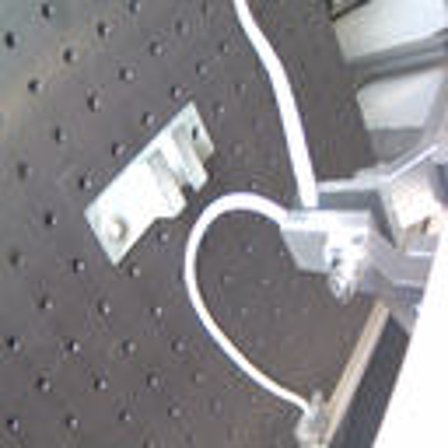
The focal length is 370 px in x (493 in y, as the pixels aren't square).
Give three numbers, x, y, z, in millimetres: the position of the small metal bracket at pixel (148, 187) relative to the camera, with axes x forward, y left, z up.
[209, 42, 17]
